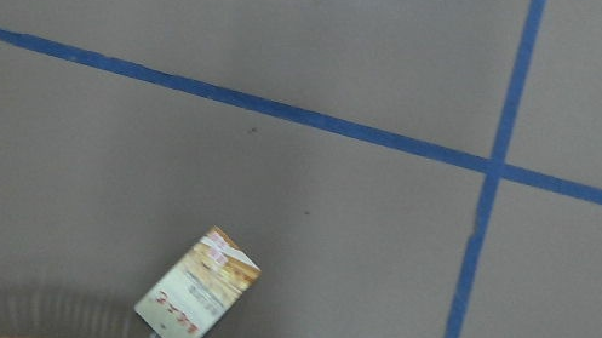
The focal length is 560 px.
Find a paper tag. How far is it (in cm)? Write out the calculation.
Position in the image: (210, 278)
Edges: (156, 332), (239, 249)
Apparent size = sqrt((239 - 156)^2 + (332 - 249)^2) = 117 px
True size: about 7.2 cm
Distance from the camera = focal length * true size / apparent size = 560 * 7.2 / 117 = 34.5 cm
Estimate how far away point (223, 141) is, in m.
0.369
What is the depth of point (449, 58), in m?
0.371
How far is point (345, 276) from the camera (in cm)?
36.0
